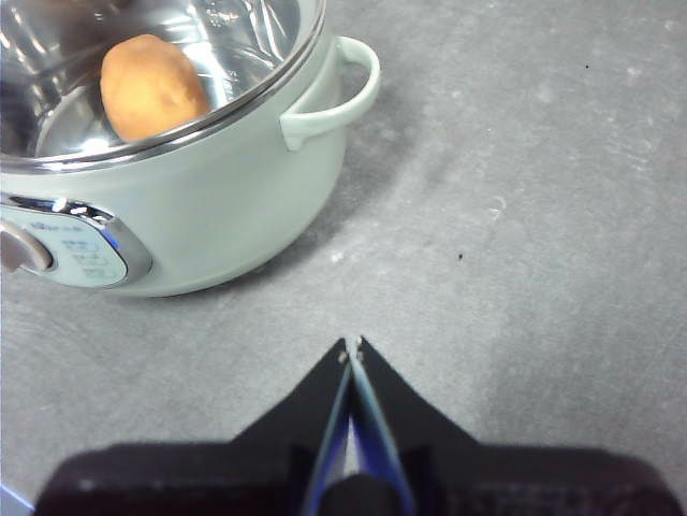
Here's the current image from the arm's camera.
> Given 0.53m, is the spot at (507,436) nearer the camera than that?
yes
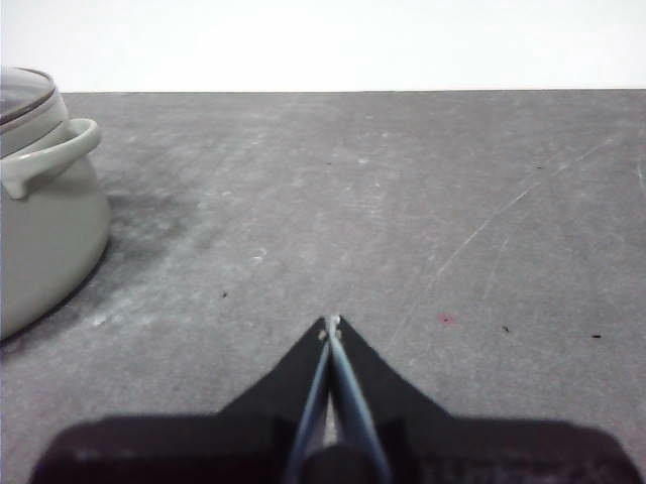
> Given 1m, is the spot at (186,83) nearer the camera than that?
yes
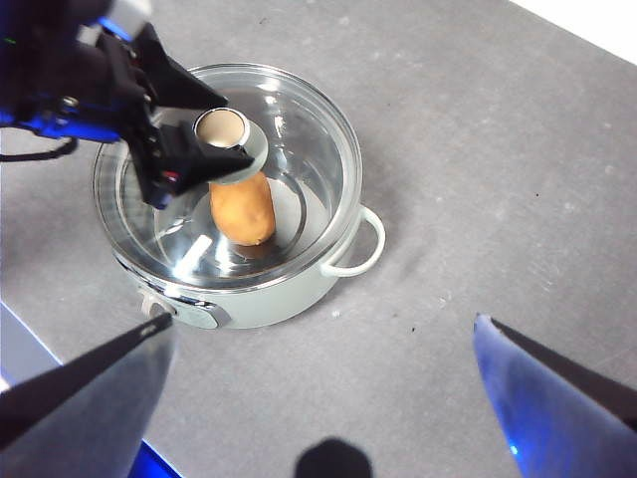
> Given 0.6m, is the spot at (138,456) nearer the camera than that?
yes
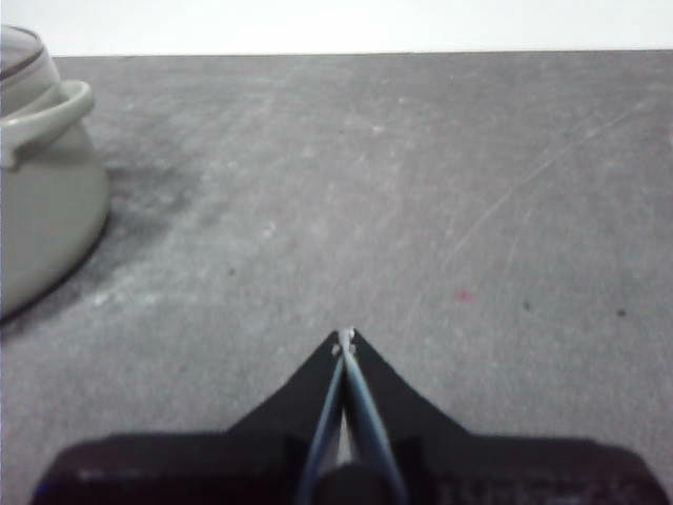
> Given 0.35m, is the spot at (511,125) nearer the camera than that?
no
